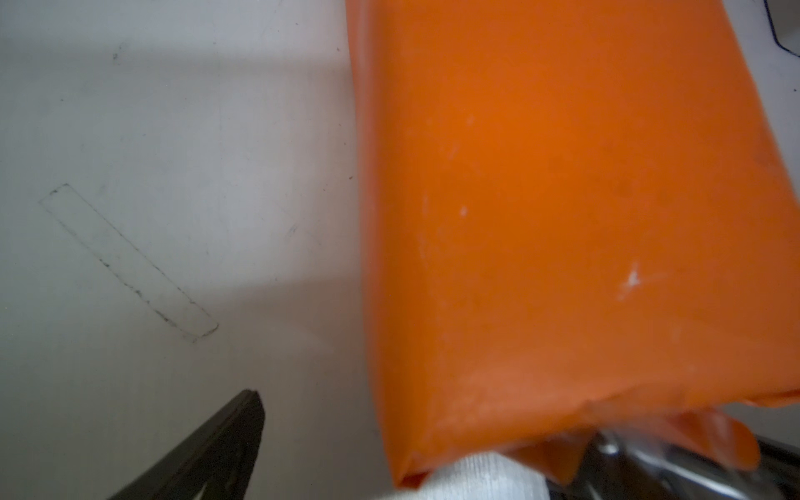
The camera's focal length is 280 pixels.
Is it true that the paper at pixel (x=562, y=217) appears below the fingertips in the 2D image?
No.
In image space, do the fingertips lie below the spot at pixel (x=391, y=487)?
No.
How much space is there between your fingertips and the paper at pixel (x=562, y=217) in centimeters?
7.6 centimeters.
